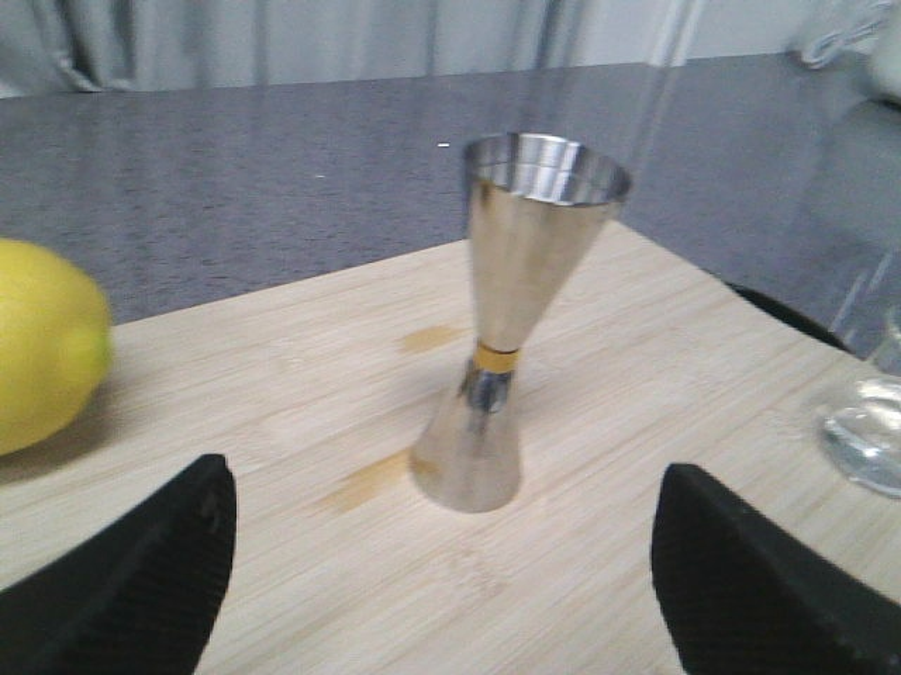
Along the approach direction, how far is the lemon past the fingertips? Write numbers in words.
Nine centimetres.
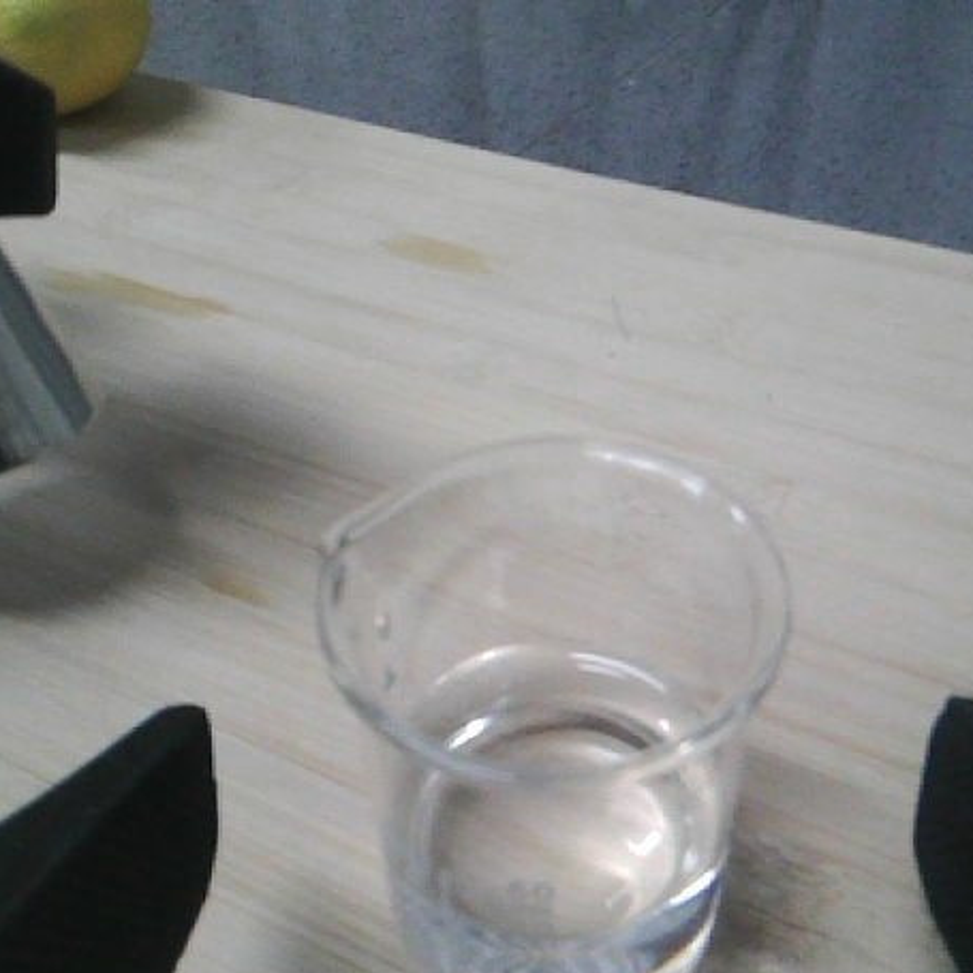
Along the approach direction, how far is the lemon past the fingertips? Write numbers in words.
Twenty-five centimetres.
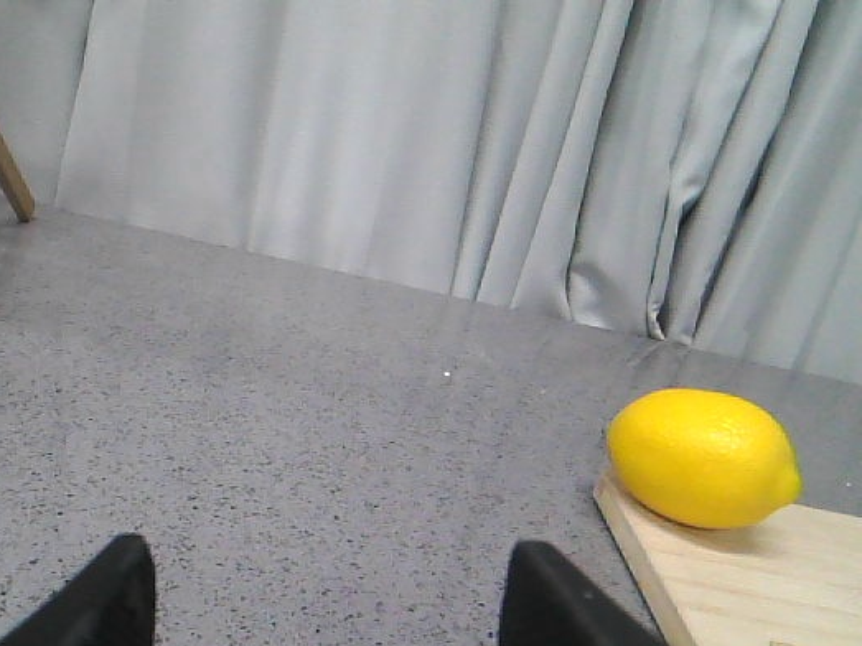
Along the approach direction, how far is the board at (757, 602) past the fingertips? Write numbers in words.
Twenty centimetres.
